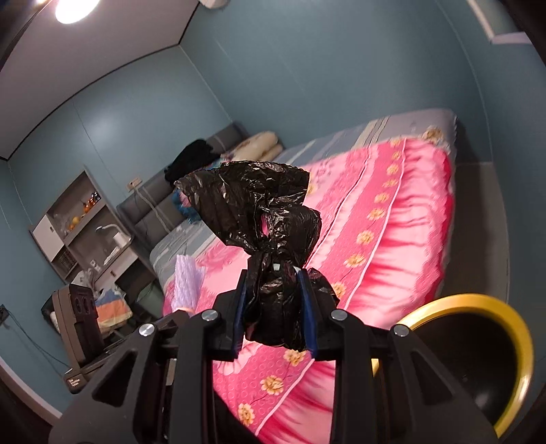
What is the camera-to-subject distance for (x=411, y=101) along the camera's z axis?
3.559 ft

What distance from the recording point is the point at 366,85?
1.240 m

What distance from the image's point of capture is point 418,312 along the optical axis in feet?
0.755

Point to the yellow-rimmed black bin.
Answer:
[512, 342]

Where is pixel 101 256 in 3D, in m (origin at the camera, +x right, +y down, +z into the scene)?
(-1.827, 0.364, 1.639)

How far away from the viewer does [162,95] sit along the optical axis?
6.485 feet

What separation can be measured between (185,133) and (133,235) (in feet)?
4.400

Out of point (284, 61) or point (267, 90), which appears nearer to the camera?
point (284, 61)

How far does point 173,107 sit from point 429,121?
8.549 ft

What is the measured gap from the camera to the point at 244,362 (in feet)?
1.291

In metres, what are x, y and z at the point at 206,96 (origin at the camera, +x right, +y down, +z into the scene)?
(-0.910, -1.672, 2.335)

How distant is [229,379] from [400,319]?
38.4 centimetres

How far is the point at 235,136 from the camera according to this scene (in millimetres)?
2526

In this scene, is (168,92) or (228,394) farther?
(168,92)

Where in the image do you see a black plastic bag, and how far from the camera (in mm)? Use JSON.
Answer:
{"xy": [259, 212], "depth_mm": 122}

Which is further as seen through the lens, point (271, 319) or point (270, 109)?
point (270, 109)

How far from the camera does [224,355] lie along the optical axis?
6.4cm

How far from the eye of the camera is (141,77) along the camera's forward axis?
1759mm

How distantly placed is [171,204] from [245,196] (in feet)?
7.237
